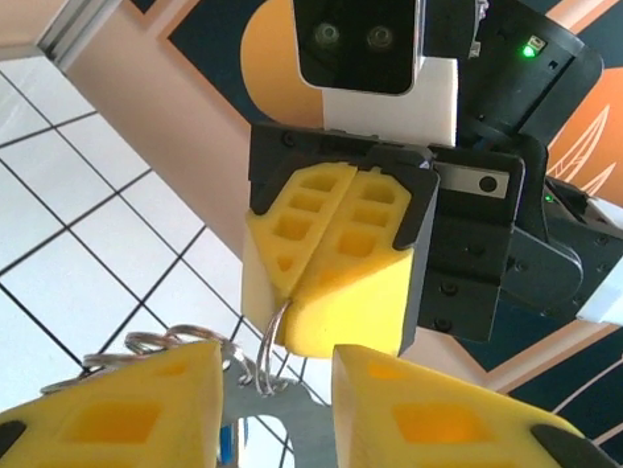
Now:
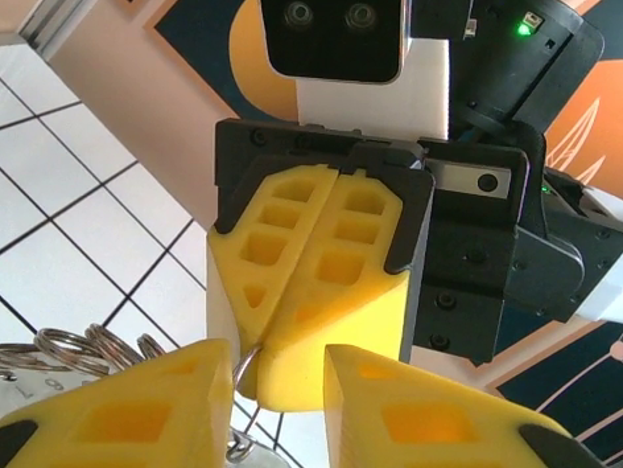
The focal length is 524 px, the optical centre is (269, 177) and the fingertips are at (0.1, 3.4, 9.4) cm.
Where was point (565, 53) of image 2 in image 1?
[567, 74]
